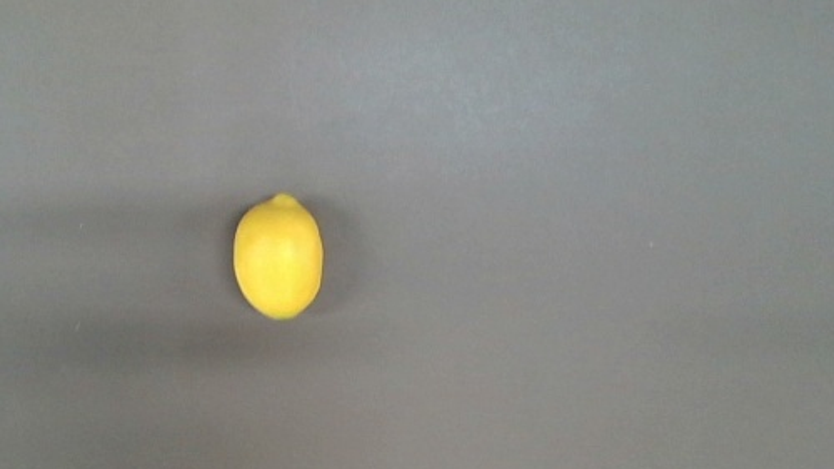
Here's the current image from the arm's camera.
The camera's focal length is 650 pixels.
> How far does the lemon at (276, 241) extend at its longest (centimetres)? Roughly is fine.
Roughly 9 cm.
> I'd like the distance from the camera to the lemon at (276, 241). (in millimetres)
Roughly 455 mm.
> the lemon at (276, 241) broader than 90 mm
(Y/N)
N.
